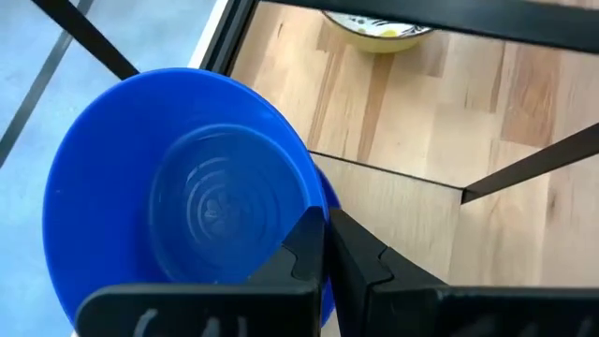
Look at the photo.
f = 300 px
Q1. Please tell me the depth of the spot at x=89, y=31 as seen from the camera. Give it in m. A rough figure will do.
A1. approx. 0.13 m

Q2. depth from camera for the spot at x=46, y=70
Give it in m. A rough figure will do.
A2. approx. 1.37 m

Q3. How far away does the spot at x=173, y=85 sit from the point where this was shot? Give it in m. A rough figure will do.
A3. approx. 0.12 m

